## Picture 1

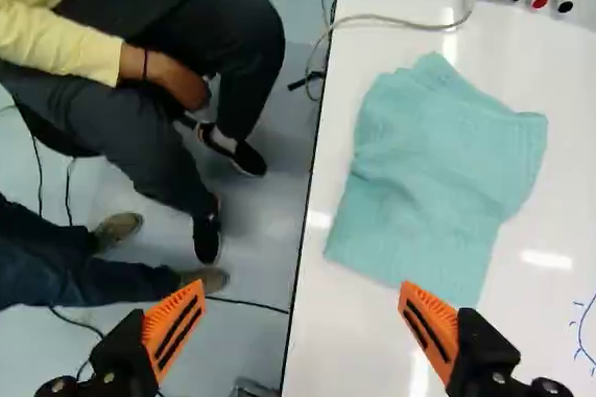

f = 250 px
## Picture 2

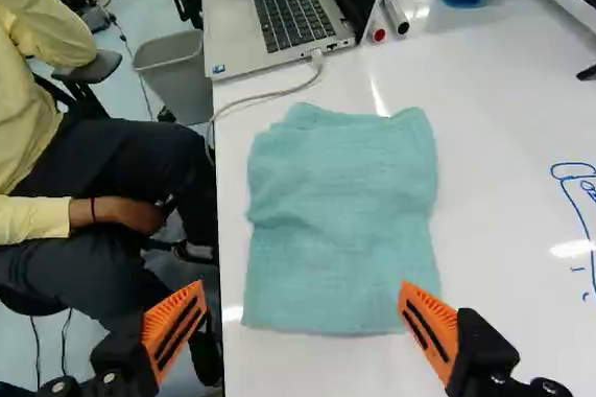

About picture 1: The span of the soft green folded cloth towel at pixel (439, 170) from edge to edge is 6.8 inches.
